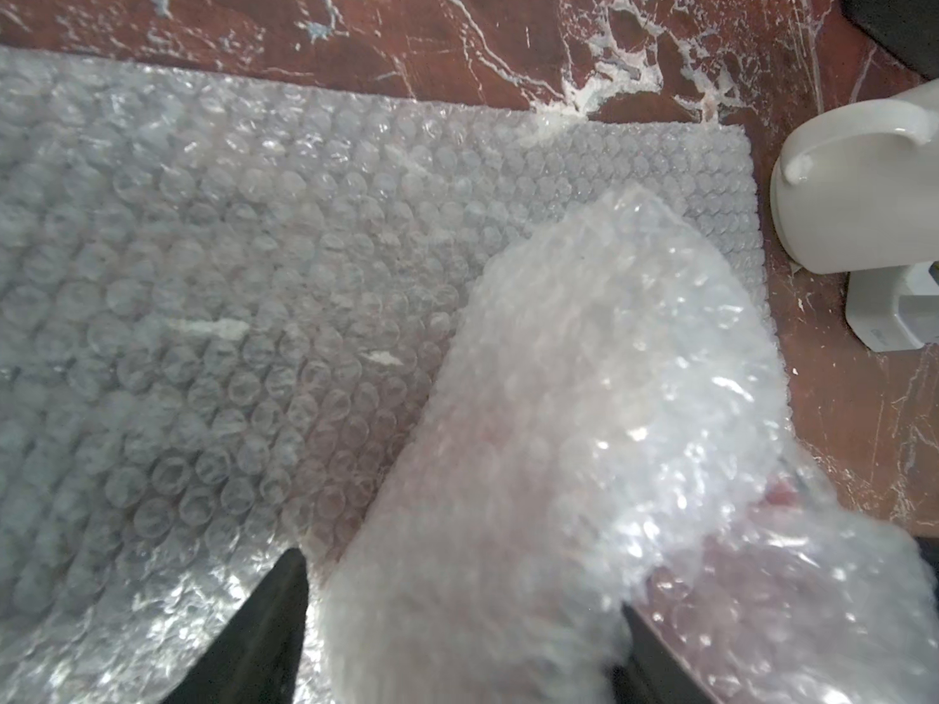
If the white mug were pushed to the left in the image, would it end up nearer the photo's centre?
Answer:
Yes
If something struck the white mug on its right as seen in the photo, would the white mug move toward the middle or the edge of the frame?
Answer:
The middle
